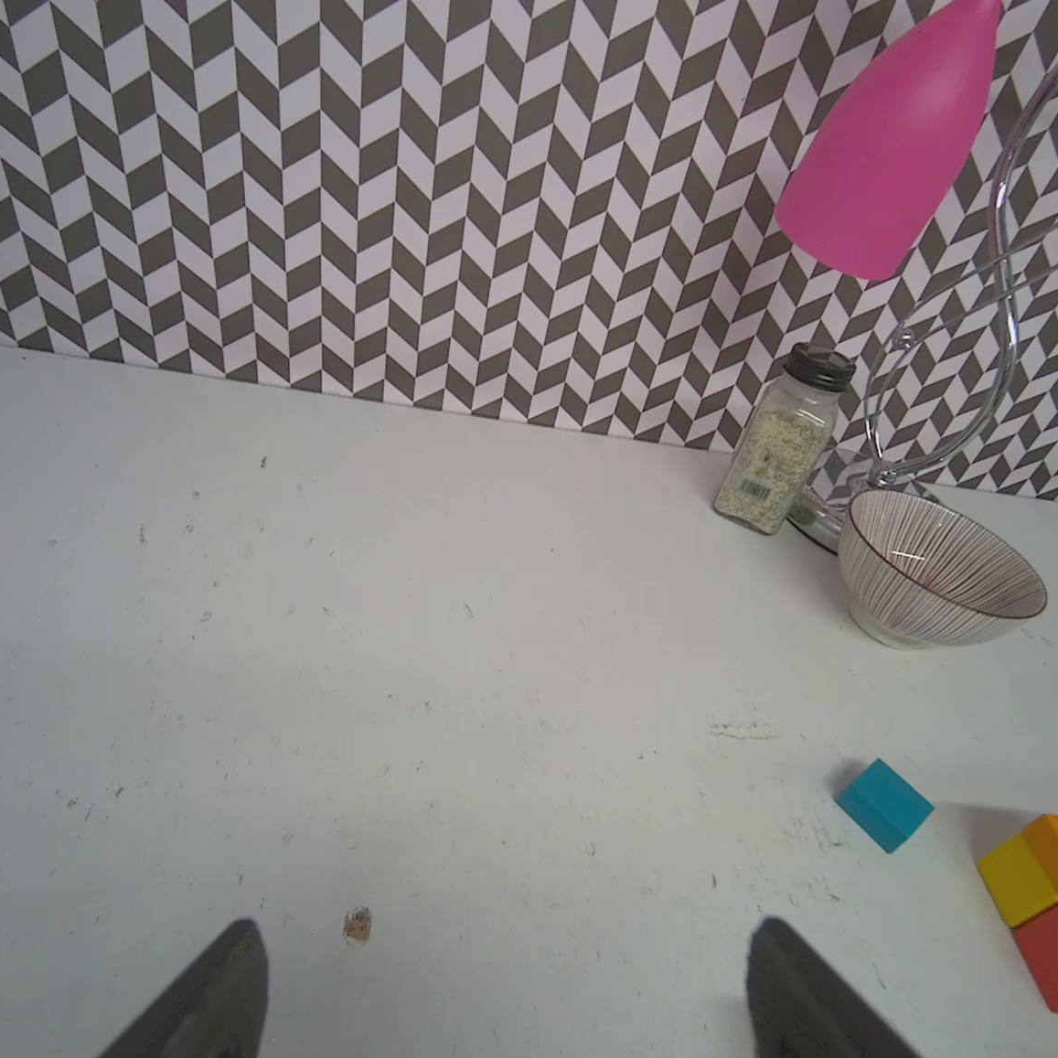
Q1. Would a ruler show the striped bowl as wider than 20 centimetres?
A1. No

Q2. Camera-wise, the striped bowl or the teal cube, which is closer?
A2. teal cube

